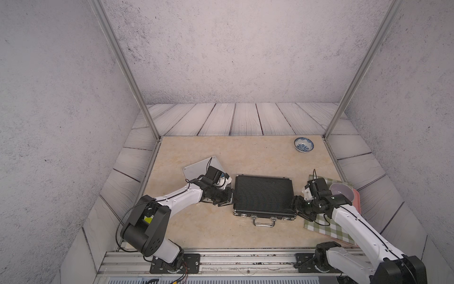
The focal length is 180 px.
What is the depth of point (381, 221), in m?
0.821
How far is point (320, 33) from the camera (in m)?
0.801
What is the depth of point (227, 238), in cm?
81.6
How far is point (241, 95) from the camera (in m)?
1.043
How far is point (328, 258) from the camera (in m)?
0.629
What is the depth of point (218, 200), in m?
0.769
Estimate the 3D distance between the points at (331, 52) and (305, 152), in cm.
54.3
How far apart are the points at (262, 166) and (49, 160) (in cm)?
91.1
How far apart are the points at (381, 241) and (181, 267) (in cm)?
69.2
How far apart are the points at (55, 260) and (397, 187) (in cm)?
126.2
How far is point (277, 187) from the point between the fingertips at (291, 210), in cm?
13.4
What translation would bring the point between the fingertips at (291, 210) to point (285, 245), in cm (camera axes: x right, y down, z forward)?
-3.5, 14.6, -3.4
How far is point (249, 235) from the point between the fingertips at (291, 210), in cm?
22.7
